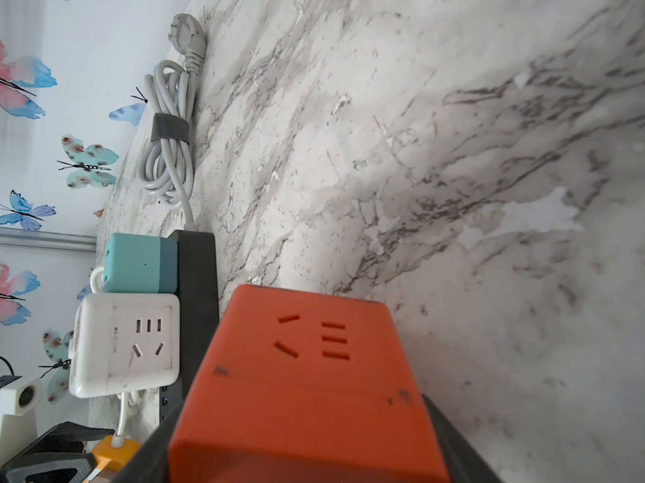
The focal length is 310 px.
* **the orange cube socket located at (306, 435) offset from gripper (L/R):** right by 0.1 inches
